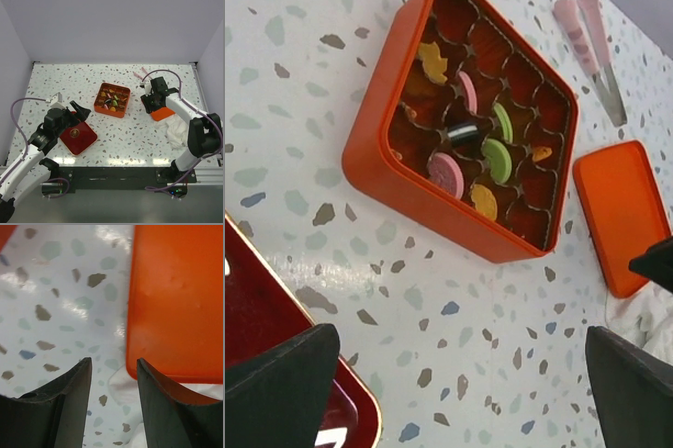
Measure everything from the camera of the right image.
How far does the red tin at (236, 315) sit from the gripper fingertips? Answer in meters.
0.175
